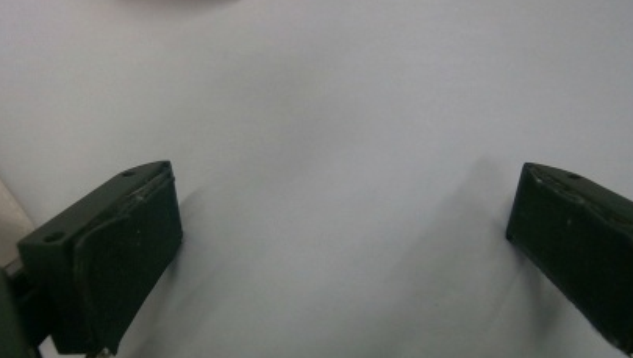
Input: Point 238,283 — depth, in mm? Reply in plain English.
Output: Along the camera's viewing axis, point 238,283 is 93 mm out.
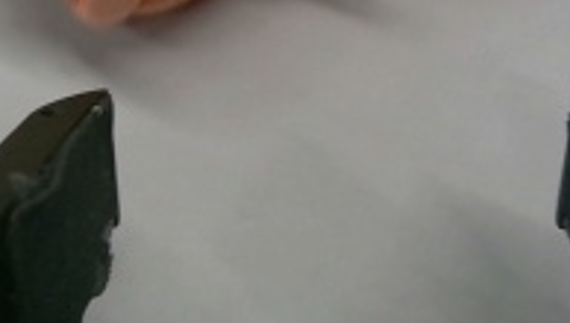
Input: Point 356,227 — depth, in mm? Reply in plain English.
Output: Along the camera's viewing axis, point 356,227 is 133 mm out.
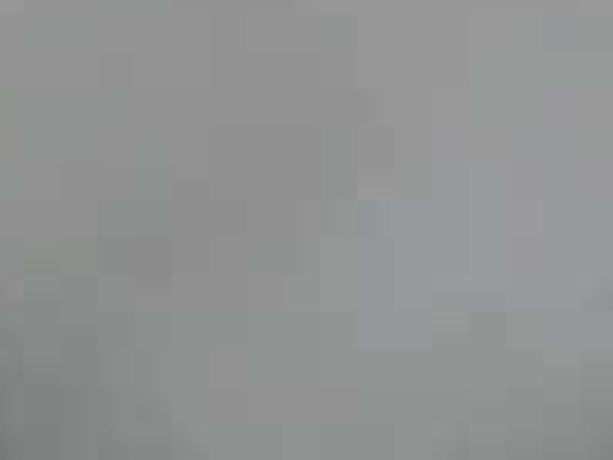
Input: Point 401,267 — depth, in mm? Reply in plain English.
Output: Along the camera's viewing axis, point 401,267 is 106 mm out.
